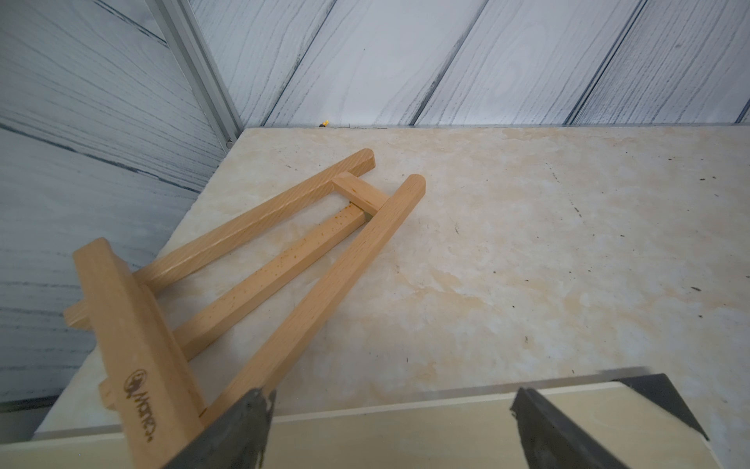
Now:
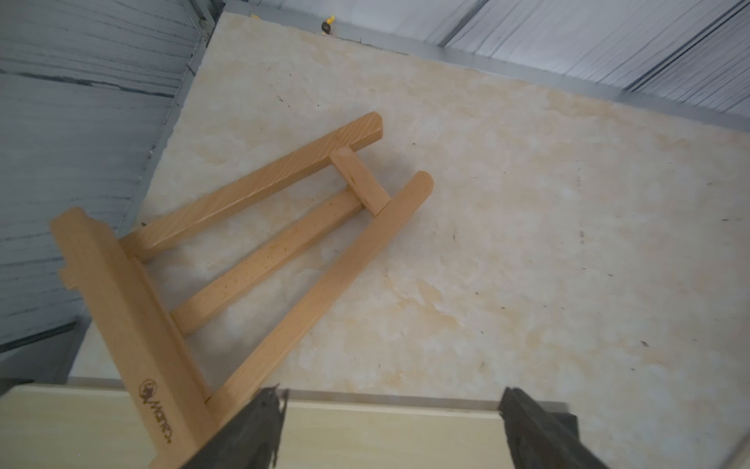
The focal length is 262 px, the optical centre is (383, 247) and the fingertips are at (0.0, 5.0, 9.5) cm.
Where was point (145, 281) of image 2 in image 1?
[153, 304]
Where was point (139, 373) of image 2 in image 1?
[129, 365]
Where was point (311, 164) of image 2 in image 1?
[316, 188]
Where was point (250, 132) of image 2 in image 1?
[263, 189]
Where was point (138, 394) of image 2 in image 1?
[123, 388]
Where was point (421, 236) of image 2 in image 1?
[425, 235]
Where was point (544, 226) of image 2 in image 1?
[539, 209]
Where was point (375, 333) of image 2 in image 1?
[396, 326]
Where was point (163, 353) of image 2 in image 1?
[159, 350]
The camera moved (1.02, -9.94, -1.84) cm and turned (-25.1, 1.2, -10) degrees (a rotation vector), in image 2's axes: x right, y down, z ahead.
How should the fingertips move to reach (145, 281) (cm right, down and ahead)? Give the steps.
Same point in image 1: (153, 304)
Lens distortion: small
Corrected for the turn = (153, 304) rotated by (25.1, -1.2, 10) degrees = (138, 144)
Disparity in y = 144 - 281 = -137 px
Pixels from centre = 144 - 247 = -103 px
Depth = (focal length · move down - pixels from centre · move ahead) / disparity = (262 · (-9.94) - (-103) · (-1.84)) / (-137) = (-2604.28 - 189.52) / (-137) = -2793.8 / (-137) = 20.4 cm
Right of the camera ≈ -18.6 cm
Down from the camera ≈ 2.4 cm
From the fingertips = (right, down, depth) - fingertips = (-18.6, 2.4, 20.4) - (0.0, 5.0, 9.5) = (-18.6, -2.6, 10.9) cm
Would closing now pinch that exact spot? no
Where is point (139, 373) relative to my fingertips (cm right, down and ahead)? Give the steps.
Same point in image 1: (129, 365)
Lens distortion: small
Corrected for the turn = (129, 365) rotated by (25.1, -1.2, 10) degrees = (127, 201)
Disparity in y = 201 - 373 = -172 px
Pixels from centre = 201 - 247 = -46 px
Depth = (focal length · move down - pixels from centre · move ahead) / disparity = (262 · (-9.94) - (-46) · (-1.84)) / (-172) = (-2604.28 - 84.64) / (-172) = -2688.92 / (-172) = 15.6 cm
Right of the camera ≈ -14.6 cm
Down from the camera ≈ 7.0 cm
From the fingertips = (right, down, depth) - fingertips = (-14.6, 7.0, 15.6) - (0.0, 5.0, 9.5) = (-14.6, 2.0, 6.1) cm
Would closing now pinch that exact spot? no
